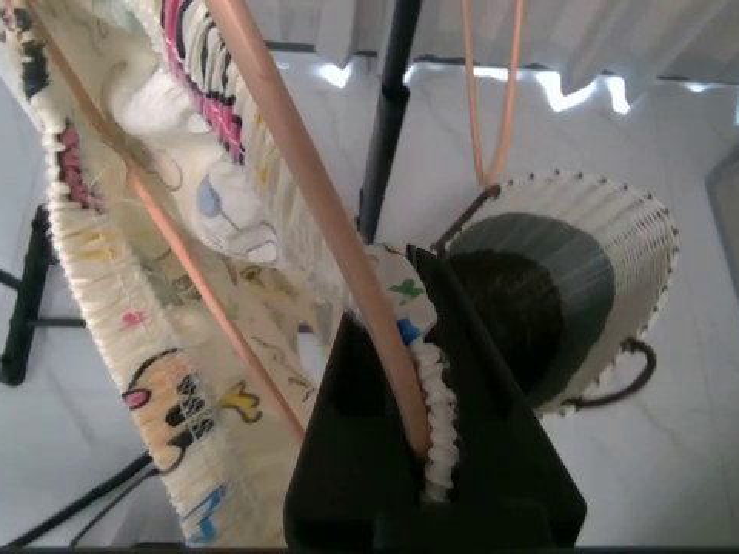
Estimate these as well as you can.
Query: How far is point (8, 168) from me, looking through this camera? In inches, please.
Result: Roughly 45.8 inches from the viewpoint.
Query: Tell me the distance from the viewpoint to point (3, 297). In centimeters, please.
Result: Roughly 107.3 centimeters.
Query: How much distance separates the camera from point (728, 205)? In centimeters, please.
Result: 127.3 centimeters, roughly.
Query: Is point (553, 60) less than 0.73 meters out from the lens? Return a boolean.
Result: false
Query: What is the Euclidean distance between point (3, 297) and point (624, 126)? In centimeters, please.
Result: The distance is about 157.4 centimeters.
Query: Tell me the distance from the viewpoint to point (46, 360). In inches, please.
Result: Roughly 41.0 inches.
